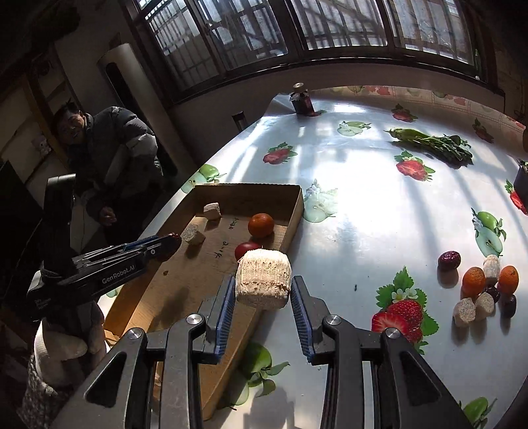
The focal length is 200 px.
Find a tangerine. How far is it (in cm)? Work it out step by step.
Position in the image: (261, 225)
Edge pixels: (248, 231), (273, 219)
Apparent size = sqrt((273 - 248)^2 + (231 - 219)^2) = 28 px
True size ≈ 3.4 cm
Depth = focal length * true size / apparent size = 200 * 3.4 / 28 = 24.3 cm
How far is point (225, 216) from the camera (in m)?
0.320
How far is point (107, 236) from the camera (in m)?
0.806
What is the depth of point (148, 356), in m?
0.061
